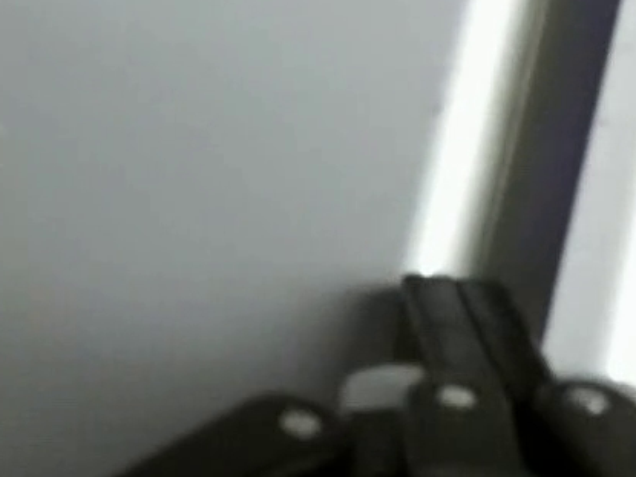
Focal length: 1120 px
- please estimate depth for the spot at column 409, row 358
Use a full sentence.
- From the viewpoint of this photo, the spot at column 409, row 358 is 16.4cm away.
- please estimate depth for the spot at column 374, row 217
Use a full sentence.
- From the viewpoint of this photo, the spot at column 374, row 217 is 18.1cm away.
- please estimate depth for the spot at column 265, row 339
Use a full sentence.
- From the viewpoint of this photo, the spot at column 265, row 339 is 18.6cm away.
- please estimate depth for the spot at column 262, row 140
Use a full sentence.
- From the viewpoint of this photo, the spot at column 262, row 140 is 19.5cm away.
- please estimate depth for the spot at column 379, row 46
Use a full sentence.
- From the viewpoint of this photo, the spot at column 379, row 46 is 18.7cm away.
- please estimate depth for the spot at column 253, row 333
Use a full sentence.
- From the viewpoint of this photo, the spot at column 253, row 333 is 18.7cm away.
